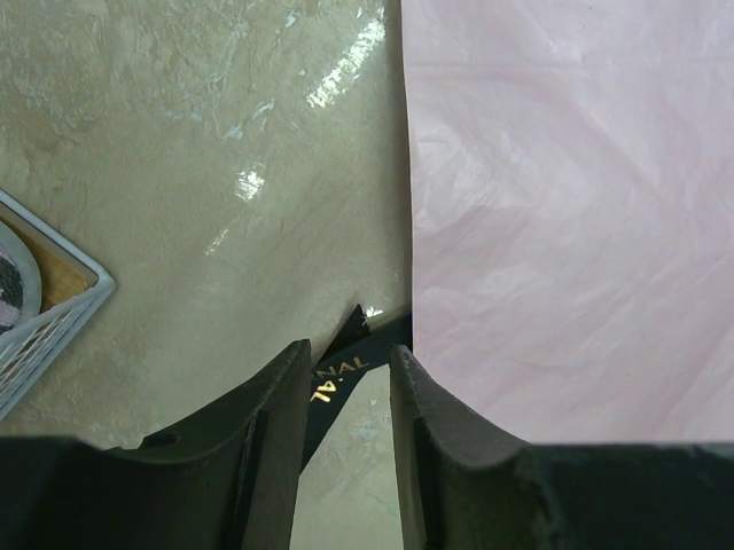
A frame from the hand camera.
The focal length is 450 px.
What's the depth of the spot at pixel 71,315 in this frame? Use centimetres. The spot at pixel 71,315 sits about 20.0 cm away.
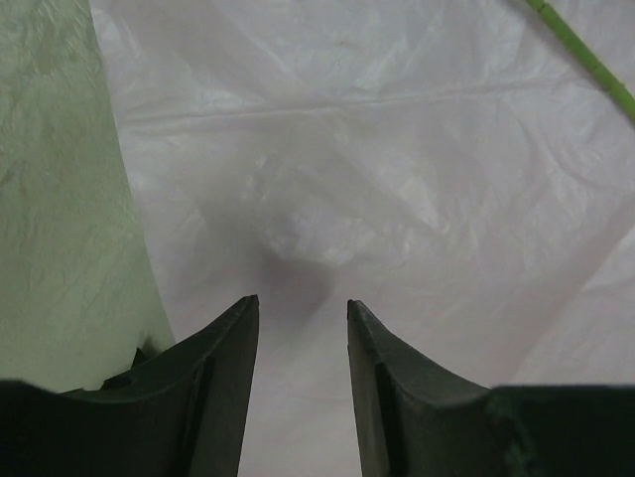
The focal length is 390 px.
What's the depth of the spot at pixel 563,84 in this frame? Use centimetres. The spot at pixel 563,84 sits about 17.3 cm away.
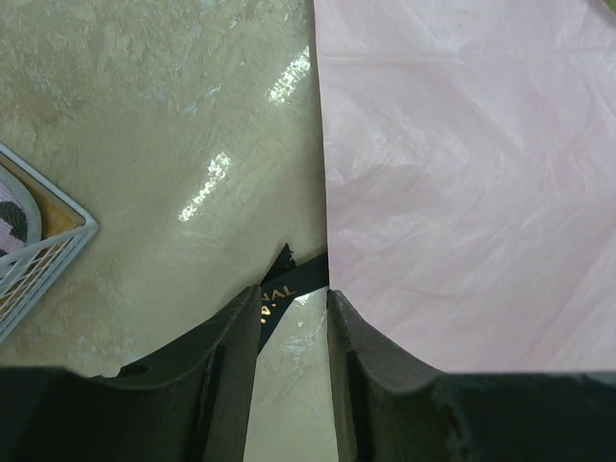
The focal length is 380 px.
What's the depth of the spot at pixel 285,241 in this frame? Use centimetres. The spot at pixel 285,241 sits about 24.4 cm away.
